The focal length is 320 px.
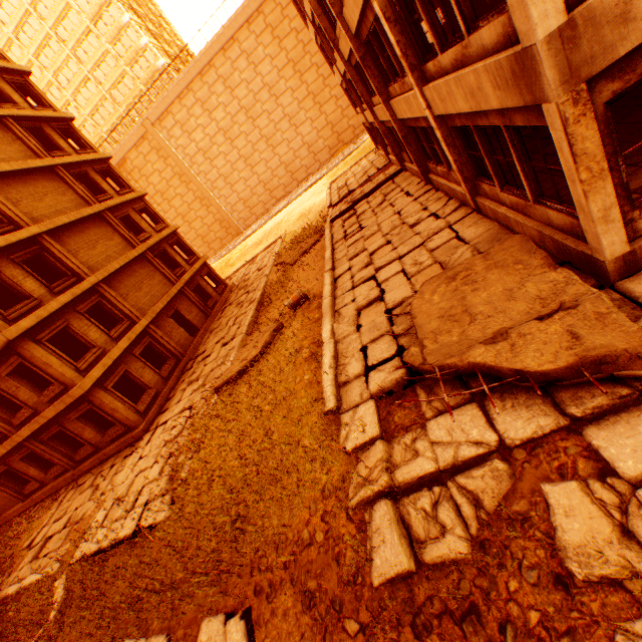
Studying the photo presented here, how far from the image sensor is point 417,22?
21.0 ft

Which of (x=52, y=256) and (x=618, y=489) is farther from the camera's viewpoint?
(x=52, y=256)

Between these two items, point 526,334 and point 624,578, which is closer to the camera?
point 624,578

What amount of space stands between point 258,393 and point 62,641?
7650 mm

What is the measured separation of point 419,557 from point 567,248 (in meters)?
5.40

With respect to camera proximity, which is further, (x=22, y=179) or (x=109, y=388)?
(x=22, y=179)

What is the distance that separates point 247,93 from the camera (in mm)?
40688

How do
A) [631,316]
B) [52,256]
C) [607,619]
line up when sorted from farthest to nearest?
[52,256] > [631,316] > [607,619]

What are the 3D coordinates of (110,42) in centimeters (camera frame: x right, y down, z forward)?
(-2977, -3943, 4547)

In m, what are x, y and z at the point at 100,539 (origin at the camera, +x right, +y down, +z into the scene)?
(-6.67, 6.61, 9.72)

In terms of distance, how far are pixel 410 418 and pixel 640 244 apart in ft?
13.7

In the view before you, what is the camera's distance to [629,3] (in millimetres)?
3283

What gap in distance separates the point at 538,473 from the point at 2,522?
27433 millimetres

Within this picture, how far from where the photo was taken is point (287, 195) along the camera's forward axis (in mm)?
46500

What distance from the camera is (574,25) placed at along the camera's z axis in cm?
338

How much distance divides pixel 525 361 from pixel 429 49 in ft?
21.6

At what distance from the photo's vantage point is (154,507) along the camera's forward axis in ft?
30.7

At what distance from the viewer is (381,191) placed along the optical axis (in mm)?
17531

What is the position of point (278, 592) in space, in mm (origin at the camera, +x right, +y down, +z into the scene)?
(-702, 4471, 5289)

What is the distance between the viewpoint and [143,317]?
17.7 metres

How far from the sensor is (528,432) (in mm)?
4102

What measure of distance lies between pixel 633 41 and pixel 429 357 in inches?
171

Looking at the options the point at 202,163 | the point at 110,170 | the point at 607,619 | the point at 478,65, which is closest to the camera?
the point at 607,619
